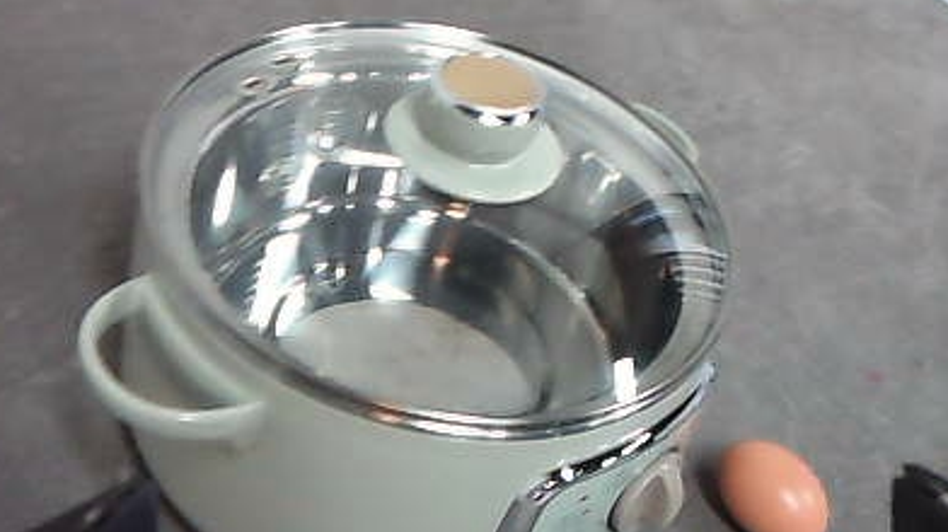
**Question:** Which way, left or right in the image, would the lid be shoved if the brown egg at (x=775, y=492) were pushed straight into it?
**Answer:** left

**Question:** If you counted objects on each side of the photo's vertical midline, which side's count, left or right, would include the brown egg at (x=775, y=492)?
**Answer:** right

**Question:** In a Cartesian frame with y pointing up over the image, would subtracting the y of the lid from the y of the brown egg at (x=775, y=492) give a negative or positive number?
**Answer:** negative

**Question:** In image coordinates where y increases downward, which object has the smaller y value: the lid or the brown egg at (x=775, y=492)?
**Answer:** the lid

